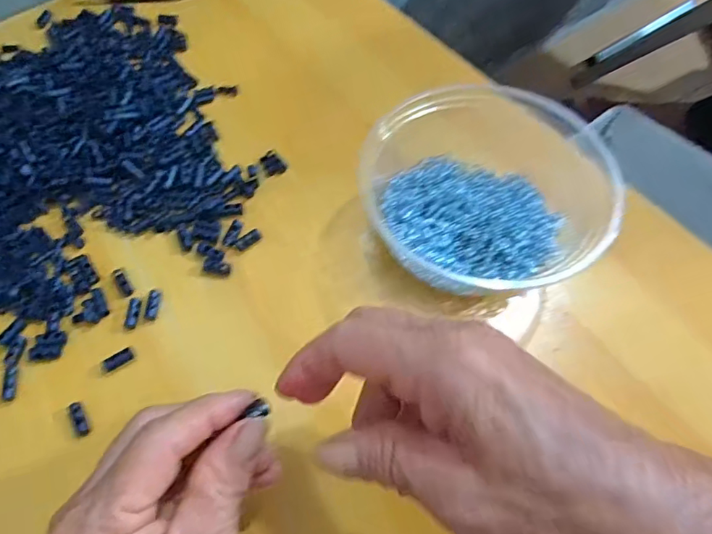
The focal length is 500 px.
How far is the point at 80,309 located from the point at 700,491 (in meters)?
0.301

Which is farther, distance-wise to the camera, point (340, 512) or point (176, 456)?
point (340, 512)

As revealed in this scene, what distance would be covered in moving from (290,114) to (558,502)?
1.017 feet

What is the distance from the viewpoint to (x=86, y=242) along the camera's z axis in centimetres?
31.6

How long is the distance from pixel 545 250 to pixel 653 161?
1.671ft

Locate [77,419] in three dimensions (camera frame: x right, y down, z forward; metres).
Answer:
(-0.155, 0.085, 0.262)

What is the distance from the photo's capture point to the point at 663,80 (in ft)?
3.840

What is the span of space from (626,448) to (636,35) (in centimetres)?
115.3

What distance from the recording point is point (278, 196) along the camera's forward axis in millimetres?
343

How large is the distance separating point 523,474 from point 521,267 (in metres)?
0.160

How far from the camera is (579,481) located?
15.8 cm

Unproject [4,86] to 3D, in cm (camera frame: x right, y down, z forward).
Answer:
(-28.0, -14.4, 36.1)

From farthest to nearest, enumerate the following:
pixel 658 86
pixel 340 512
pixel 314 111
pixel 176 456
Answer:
pixel 658 86
pixel 314 111
pixel 340 512
pixel 176 456

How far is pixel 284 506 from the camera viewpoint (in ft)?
0.846

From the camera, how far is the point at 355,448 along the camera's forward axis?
0.633ft

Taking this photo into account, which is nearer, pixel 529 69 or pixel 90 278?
pixel 90 278

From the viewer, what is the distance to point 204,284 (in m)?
0.308

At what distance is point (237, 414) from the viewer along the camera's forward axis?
206 mm

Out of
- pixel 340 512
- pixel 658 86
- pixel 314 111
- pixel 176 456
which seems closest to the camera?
pixel 176 456

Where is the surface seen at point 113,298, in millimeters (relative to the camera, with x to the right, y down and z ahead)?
(-153, 20, 298)

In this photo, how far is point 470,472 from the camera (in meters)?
0.165

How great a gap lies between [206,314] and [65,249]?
11.0cm

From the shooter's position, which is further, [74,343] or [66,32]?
[66,32]
